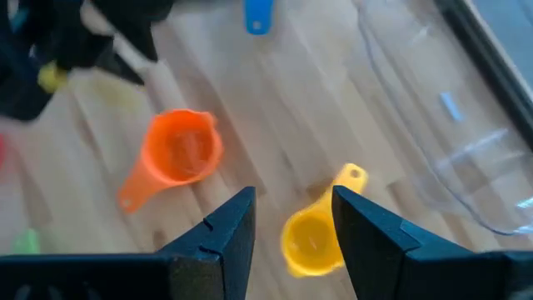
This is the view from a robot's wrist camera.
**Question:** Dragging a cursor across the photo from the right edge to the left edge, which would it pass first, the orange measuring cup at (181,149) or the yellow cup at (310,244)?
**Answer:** the yellow cup

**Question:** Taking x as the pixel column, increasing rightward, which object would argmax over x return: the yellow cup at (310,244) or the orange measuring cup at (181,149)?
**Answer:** the yellow cup

